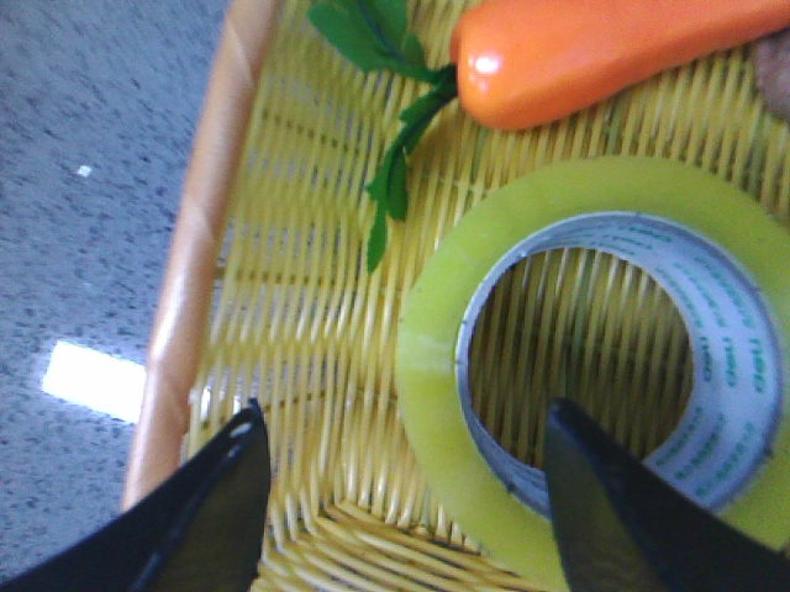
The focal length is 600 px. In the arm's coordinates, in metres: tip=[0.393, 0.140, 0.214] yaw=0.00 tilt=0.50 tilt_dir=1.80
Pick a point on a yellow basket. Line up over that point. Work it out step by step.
Yellow basket: pixel (275, 315)
Going straight down, the gripper lands at: (420, 426)
Offset right in the image ~ -0.043 m
Offset up in the image ~ 0.031 m
Image right, in the arm's axes = (cos(yaw), sin(yaw)) = (cos(0.00), sin(0.00)) = (1.000, 0.000)
Image up, in the arm's axes = (-sin(yaw), cos(yaw)) = (0.000, 1.000)
Move = offset right * image right + offset up * image up = -0.043 * (1.000, 0.000) + 0.031 * (0.000, 1.000) = (-0.043, 0.031) m
Target = tip + move = (0.393, 0.140) + (-0.043, 0.031) = (0.350, 0.171) m
Length of the move = sqrt((-0.043)**2 + 0.031**2) = 0.053 m
Lined up before moving (within 0.02 m)? 0.053 >= 0.02, so no
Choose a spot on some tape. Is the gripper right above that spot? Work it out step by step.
Tape: pixel (670, 218)
Going straight down, the gripper lands at: (420, 426)
Offset right in the image ~ 0.066 m
Offset up in the image ~ 0.050 m
Image right, in the arm's axes = (cos(yaw), sin(yaw)) = (cos(0.00), sin(0.00)) = (1.000, 0.000)
Image up, in the arm's axes = (-sin(yaw), cos(yaw)) = (0.000, 1.000)
Move = offset right * image right + offset up * image up = 0.066 * (1.000, 0.000) + 0.050 * (0.000, 1.000) = (0.066, 0.050) m
Target = tip + move = (0.393, 0.140) + (0.066, 0.050) = (0.459, 0.190) m
Length of the move = sqrt(0.066**2 + 0.050**2) = 0.083 m
Lined up (within 0.02 m)? 0.083 >= 0.02, so no
